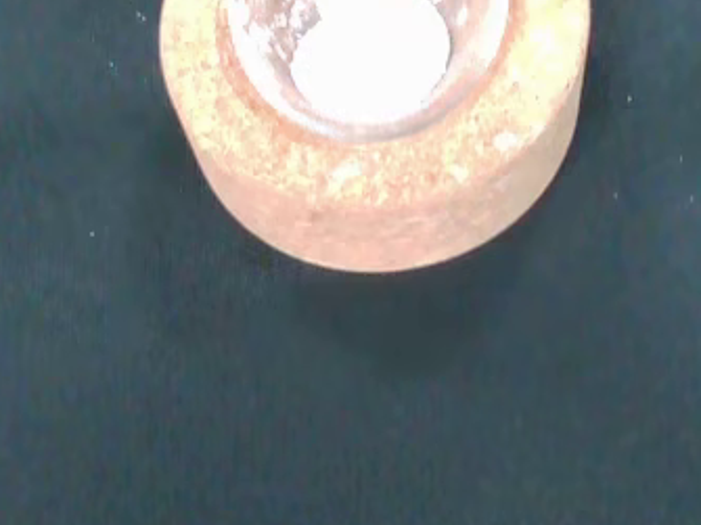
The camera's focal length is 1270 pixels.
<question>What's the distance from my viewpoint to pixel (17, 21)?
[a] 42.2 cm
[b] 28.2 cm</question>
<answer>[b]</answer>
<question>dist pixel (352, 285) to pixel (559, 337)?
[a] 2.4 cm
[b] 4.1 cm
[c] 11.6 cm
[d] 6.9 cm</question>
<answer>[b]</answer>
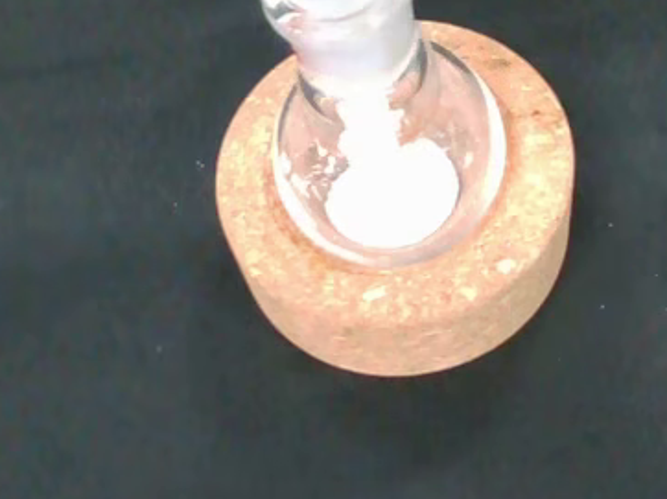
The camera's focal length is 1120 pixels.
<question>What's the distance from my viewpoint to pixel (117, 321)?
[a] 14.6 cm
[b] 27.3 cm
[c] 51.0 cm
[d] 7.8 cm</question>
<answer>[b]</answer>
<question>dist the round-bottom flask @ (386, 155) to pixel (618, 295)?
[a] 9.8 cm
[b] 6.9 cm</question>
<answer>[b]</answer>
